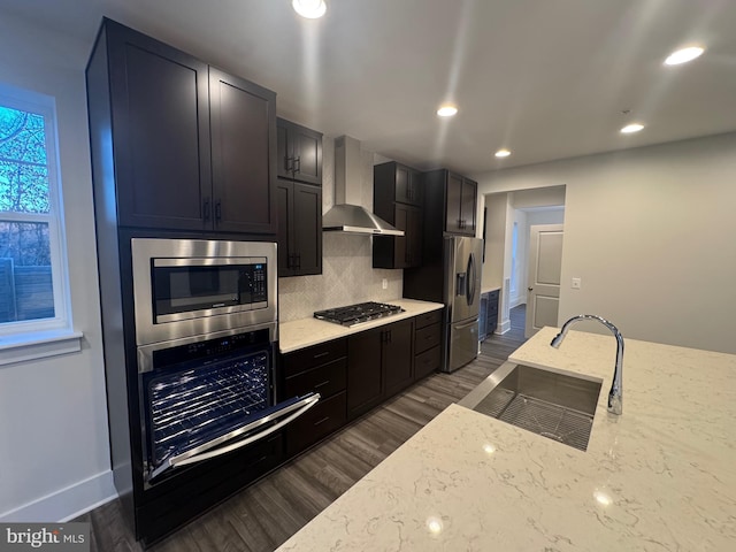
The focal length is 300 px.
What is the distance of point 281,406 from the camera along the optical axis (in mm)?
1701

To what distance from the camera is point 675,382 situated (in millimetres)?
1506

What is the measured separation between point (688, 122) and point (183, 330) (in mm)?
4225

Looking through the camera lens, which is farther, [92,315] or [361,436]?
[361,436]

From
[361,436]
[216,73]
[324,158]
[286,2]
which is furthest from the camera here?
[324,158]

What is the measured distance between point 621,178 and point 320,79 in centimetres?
347

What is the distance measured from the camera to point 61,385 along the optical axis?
5.67 ft

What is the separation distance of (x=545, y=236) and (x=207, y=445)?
5958mm

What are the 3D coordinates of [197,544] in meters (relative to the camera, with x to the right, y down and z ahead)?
(-0.91, 1.44, 1.62)

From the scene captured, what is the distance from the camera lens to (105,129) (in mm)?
1468

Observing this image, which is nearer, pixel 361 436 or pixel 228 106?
pixel 228 106

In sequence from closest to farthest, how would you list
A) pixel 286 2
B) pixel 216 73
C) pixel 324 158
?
pixel 286 2
pixel 216 73
pixel 324 158

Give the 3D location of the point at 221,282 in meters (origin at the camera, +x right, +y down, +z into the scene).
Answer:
(-0.84, 0.04, 1.75)

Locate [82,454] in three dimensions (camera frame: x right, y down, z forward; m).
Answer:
(-1.71, 1.07, 1.81)

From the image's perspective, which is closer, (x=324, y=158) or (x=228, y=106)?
(x=228, y=106)

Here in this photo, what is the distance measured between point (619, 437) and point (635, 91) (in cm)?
237

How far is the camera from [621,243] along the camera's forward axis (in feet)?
11.4

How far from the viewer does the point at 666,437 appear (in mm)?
1063

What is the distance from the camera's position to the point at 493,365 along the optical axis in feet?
13.7

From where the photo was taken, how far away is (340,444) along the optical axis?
246cm

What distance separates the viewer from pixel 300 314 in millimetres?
2963

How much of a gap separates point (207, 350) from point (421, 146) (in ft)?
9.48

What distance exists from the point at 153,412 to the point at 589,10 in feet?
9.48
